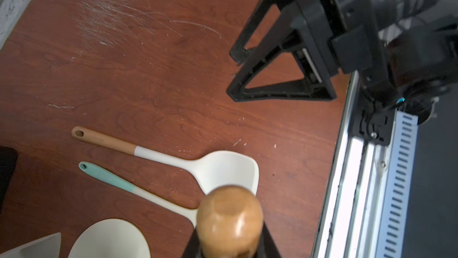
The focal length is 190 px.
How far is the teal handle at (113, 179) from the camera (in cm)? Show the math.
True span ~ 11.3 cm
Edge pixels: (78, 163), (133, 189)
Apparent span = sqrt((133 - 78)**2 + (189 - 163)**2) = 61 px
Distance from the camera = focal length * true span / apparent span = 190 * 11.3 / 61 = 35.2 cm
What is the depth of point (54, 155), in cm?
36.5
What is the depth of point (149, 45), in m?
0.403
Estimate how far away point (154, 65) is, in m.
0.394
